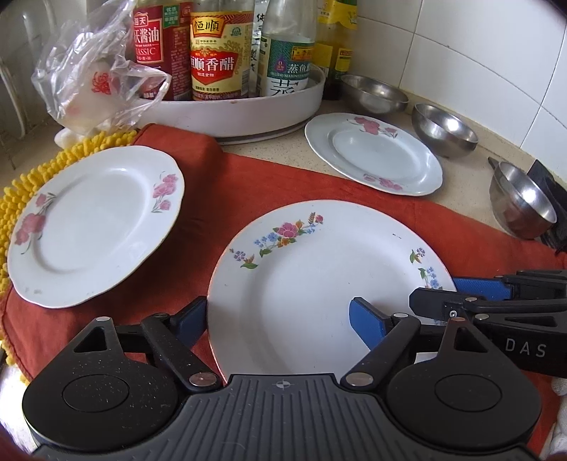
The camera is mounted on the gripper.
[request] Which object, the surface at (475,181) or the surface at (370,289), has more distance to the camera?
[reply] surface at (475,181)
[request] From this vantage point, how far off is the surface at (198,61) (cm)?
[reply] 21.2
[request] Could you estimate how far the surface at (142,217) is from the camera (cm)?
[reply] 18.1
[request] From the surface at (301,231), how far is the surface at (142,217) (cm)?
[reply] 12.1
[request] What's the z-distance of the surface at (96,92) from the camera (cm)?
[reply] 18.8
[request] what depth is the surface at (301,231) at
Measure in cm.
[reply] 19.4
